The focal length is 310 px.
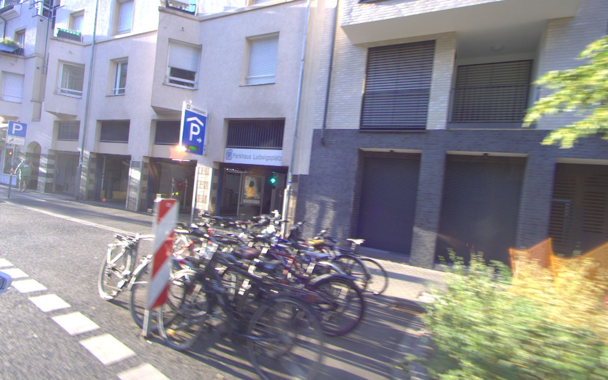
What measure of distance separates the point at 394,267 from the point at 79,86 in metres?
20.1

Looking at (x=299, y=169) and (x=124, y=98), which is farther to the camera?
(x=124, y=98)

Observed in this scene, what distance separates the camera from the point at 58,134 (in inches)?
666

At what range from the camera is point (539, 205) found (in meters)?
6.80

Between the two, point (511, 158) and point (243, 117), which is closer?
point (511, 158)

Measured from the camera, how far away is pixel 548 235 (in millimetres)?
6740

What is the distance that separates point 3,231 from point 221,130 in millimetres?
6449

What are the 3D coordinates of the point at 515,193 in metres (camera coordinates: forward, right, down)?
(7.56, 5.08, -0.11)

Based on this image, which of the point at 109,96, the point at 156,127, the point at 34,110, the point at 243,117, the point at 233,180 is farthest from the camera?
the point at 233,180

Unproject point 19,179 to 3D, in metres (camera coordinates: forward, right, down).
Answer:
(18.29, -16.72, -1.07)

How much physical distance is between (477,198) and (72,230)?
10416mm

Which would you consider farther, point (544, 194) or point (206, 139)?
point (206, 139)

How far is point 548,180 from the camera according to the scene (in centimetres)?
675

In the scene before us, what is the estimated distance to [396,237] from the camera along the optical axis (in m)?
8.80

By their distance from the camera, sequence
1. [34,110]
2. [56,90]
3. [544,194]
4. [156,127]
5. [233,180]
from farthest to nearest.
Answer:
[233,180] > [34,110] > [56,90] > [156,127] > [544,194]

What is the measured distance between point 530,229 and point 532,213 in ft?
1.12

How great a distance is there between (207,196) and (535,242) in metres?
9.71

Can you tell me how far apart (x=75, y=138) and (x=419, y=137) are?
16.9 m

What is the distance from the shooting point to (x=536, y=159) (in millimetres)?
6866

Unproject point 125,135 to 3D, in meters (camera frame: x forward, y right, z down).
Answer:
(14.14, -8.12, -2.74)

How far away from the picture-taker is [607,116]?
2500mm

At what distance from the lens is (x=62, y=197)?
1621 centimetres

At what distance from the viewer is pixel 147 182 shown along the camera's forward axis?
13.4 meters
